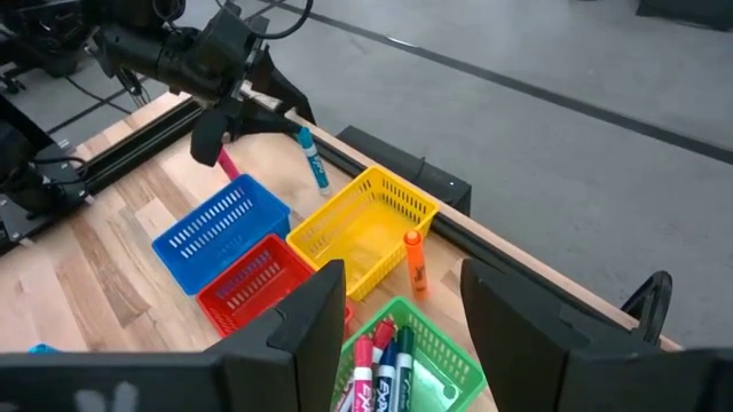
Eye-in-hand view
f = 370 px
Input: Must the jaws be moved left so they line up with the blue marker at (304, 136)?
1: Yes
2: No
Output: 1
Input: How much reach is still needed along the approach axis to get level with the blue marker at (304, 136)?
1: 1.11 m
2: 0.54 m
3: 0.37 m
4: 0.77 m
Output: 3
